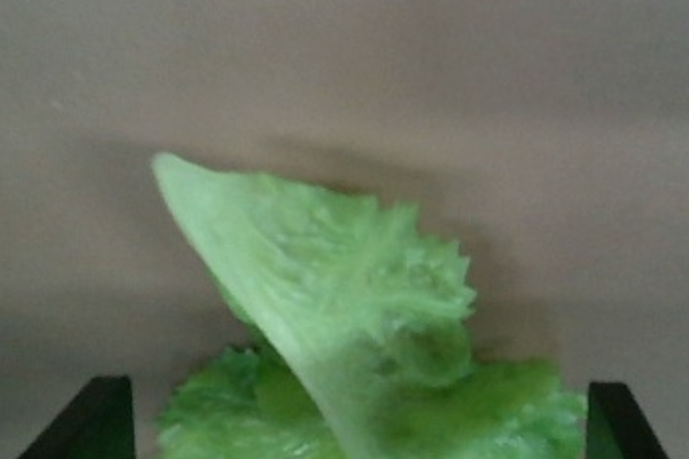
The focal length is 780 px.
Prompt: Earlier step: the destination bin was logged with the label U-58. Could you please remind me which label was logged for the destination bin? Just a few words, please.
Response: Label U-58

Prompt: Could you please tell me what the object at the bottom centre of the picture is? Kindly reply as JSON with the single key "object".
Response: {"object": "lettuce leaf"}

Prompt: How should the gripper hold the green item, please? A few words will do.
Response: Gently, without crushing it

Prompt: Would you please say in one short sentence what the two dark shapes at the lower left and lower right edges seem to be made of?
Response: They seem to be made of dark plastic or rubber.

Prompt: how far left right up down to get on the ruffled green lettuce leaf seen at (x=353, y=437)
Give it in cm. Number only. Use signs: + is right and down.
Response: -0.3, 0.9

